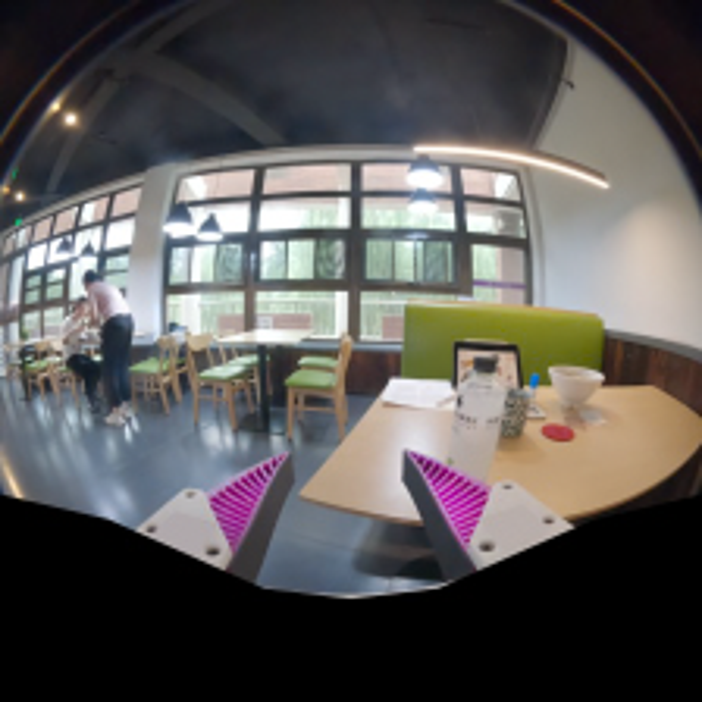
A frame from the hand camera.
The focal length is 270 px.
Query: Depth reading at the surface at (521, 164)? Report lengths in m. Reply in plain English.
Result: About 2.67 m.
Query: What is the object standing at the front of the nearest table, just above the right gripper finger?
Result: It is a clear bottle with a dark cap.
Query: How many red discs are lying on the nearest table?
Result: One.
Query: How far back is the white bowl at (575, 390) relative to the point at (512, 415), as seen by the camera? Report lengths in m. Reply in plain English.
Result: 0.09 m, approximately.
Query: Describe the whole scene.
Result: This is a dining area with pale wooden tables, wooden chairs with green seats and a green bench back, beside a row of large windows. The nearest table holds several small items, and there are people near the tables on the left. A gripper with purple ribbed inner faces reaches in from the bottom of the view.
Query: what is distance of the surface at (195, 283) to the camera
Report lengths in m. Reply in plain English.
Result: 3.06 m.
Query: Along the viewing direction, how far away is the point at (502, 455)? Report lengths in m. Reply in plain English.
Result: Close to 0.42 m.
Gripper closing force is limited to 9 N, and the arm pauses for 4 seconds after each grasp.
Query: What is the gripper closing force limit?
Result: 9 N.
